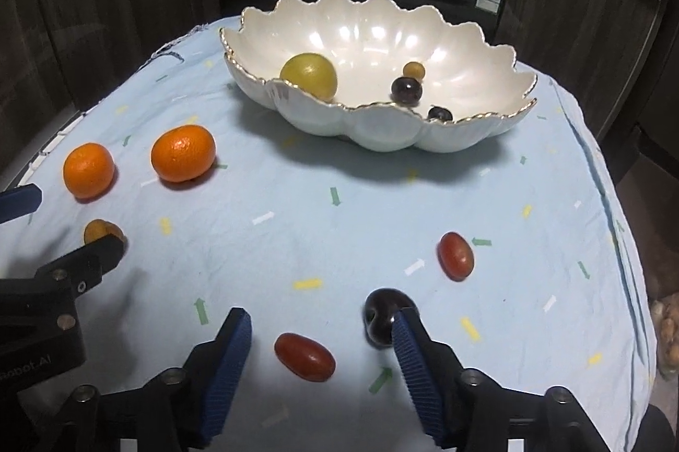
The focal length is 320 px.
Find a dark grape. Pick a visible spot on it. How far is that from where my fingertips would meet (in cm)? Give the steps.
Where the fingertips would meet: pixel (326, 318), depth ≈ 12.9 cm
Dark grape: pixel (382, 316), depth ≈ 14.2 cm
Ahead = object depth - fingertip depth = 14.2 - 12.9 = 1.3 cm
Right of the fingertips ≈ 2.5 cm
Down from the fingertips ≈ 0.3 cm
Straight-line distance = sqrt(ahead^2 + right^2 + down^2) = sqrt(1.3^2 + 2.5^2 + 0.3^2) = 2.8 cm
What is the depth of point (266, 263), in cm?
17.7
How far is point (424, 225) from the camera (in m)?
0.198
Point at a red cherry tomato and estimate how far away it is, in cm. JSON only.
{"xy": [305, 356], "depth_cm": 13.5}
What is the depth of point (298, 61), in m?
0.227
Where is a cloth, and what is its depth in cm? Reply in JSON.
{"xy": [317, 233], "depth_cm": 19.2}
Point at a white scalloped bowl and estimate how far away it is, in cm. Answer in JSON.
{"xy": [369, 124], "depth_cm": 17.8}
